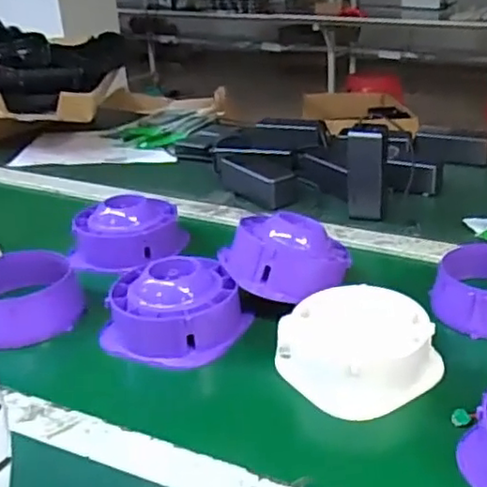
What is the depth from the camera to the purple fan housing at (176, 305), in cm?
64.8
